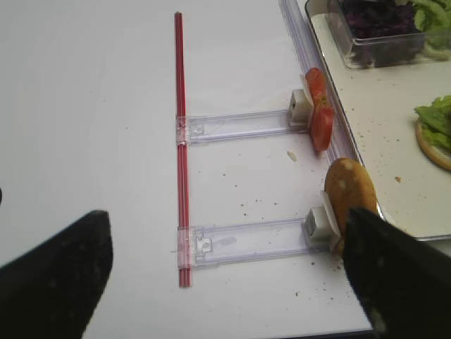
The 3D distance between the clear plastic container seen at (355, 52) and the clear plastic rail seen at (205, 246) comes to 30.2 cm.
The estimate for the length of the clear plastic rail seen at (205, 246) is 12.4 cm.
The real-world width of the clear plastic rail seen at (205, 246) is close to 3.6 cm.
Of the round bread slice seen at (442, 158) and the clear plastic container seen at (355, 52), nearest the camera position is the round bread slice.
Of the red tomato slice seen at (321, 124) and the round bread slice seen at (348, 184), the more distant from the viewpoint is the red tomato slice.
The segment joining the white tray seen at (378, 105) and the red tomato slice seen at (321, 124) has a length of 11.2 cm.
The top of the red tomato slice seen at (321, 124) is 5.4 cm above the tabletop.
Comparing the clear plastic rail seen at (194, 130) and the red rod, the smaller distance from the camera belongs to the red rod.
